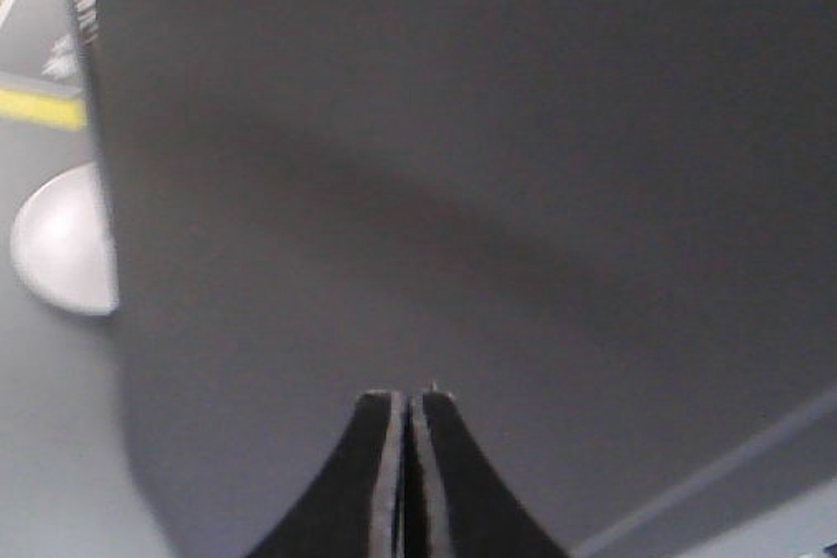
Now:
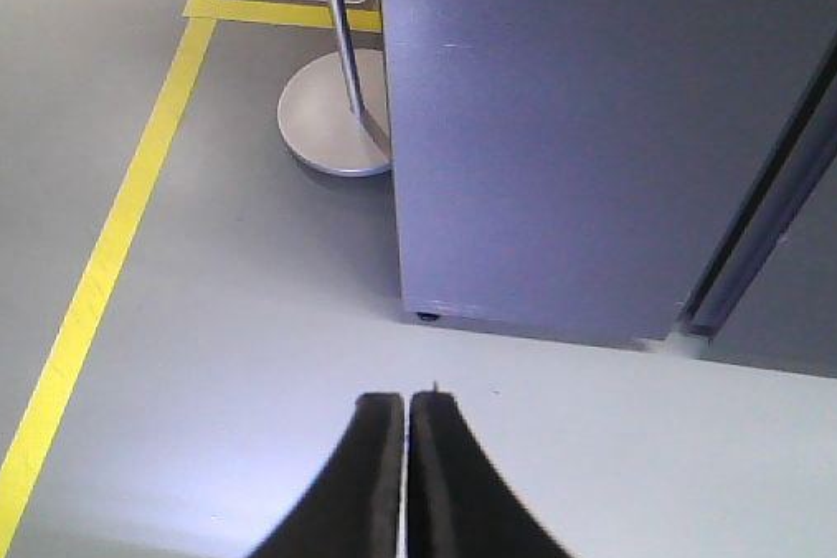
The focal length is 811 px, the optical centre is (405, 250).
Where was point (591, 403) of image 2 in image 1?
out of view
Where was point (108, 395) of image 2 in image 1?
out of view
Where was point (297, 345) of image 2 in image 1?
[9, 525]
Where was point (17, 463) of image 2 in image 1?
out of view
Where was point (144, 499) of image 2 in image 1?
out of view
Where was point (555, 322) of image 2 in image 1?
hidden
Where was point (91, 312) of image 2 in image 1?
out of view
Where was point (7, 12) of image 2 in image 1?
out of view
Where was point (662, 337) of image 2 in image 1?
hidden
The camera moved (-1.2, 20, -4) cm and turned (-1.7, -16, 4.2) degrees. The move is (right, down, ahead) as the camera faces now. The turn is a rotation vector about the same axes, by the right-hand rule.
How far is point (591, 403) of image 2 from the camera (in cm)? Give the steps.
Match in image 1: out of view, so can't triangulate
Depth ~ 111.4 cm
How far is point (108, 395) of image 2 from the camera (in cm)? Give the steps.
Match in image 1: out of view, so can't triangulate
Depth ~ 116.5 cm
